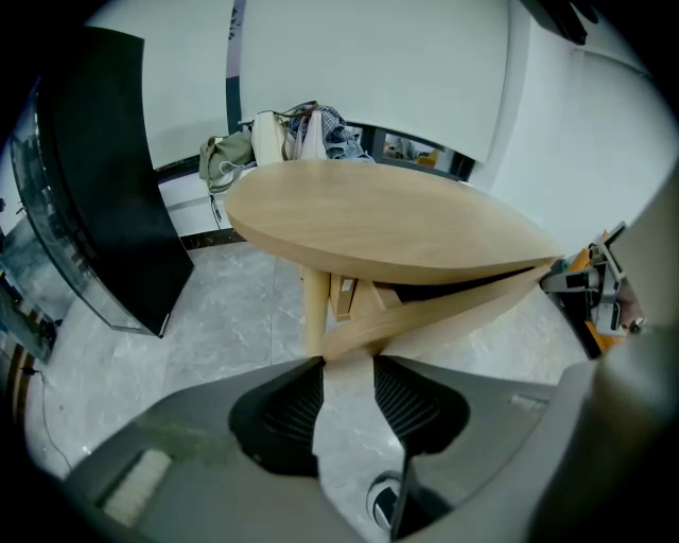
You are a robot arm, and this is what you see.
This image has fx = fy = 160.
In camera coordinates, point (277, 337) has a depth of 0.474 metres.
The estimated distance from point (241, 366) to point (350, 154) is 0.963 metres.
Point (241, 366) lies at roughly 0.393 metres from the camera.
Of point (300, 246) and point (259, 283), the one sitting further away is point (259, 283).
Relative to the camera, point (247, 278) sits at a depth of 0.644 metres.
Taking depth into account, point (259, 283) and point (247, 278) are 0.071 metres apart.
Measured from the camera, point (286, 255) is 0.093 metres away.
